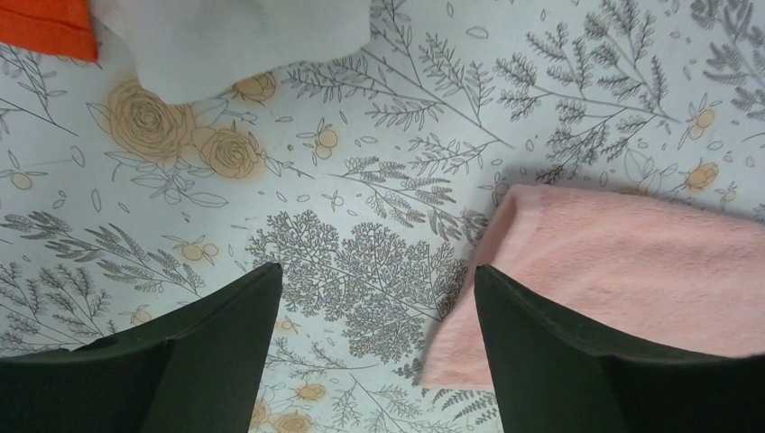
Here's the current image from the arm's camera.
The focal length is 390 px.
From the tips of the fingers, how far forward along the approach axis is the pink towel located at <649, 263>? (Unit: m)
0.068 meters
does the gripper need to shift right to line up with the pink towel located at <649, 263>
yes
